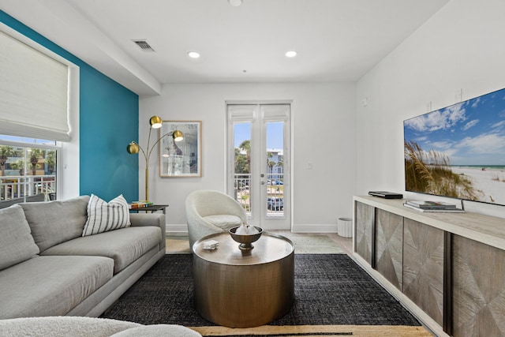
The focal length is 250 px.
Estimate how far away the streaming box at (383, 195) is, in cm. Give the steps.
Opposite edges: (368, 192), (403, 197)
Actual size ≈ 38.3 cm
Size in pixels = √((403 − 368)² + (197 − 192)²) = 35 px
Depth = focal length × actual size ÷ size in pixels = 250 × 38.3 ÷ 35 = 273.6 cm
